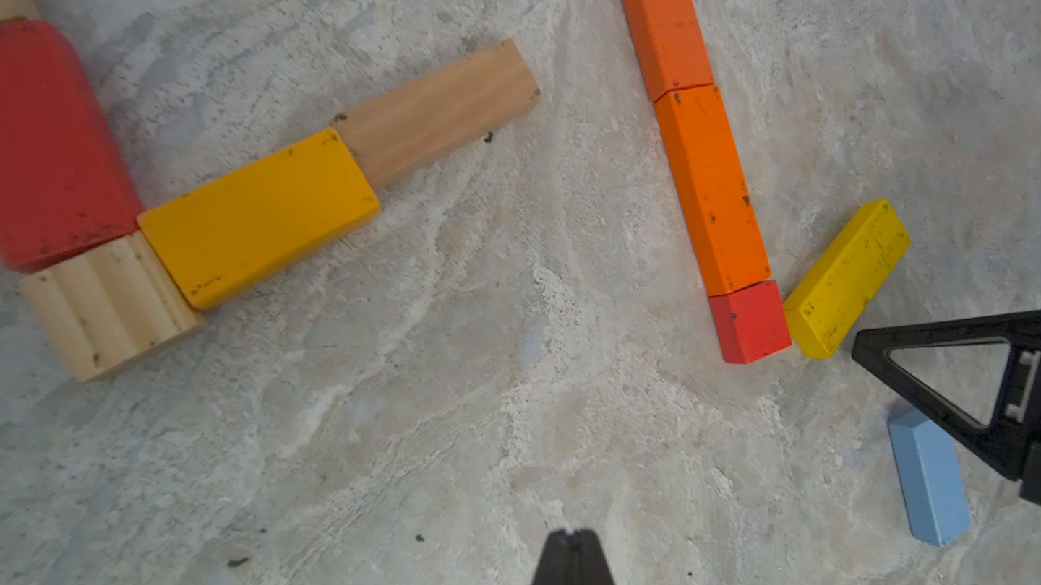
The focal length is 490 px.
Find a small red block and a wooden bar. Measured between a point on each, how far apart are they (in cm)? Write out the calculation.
Small red block: at (750, 331), depth ≈ 21.8 cm
Wooden bar: at (439, 120), depth ≈ 17.6 cm
Offset across the image ≈ 14.9 cm
Depth offset = 21.8 - 17.6 = 4.2 cm
Straight-line distance = √(offset across the image² + depth offset²) = √(14.9² + 4.2²) = 15.5 cm
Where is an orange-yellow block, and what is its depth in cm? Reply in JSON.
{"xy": [258, 217], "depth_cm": 14.9}
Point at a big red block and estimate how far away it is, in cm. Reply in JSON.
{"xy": [22, 139], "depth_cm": 13.0}
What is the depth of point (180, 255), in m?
0.141
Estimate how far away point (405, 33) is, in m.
0.188
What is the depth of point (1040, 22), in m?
0.380
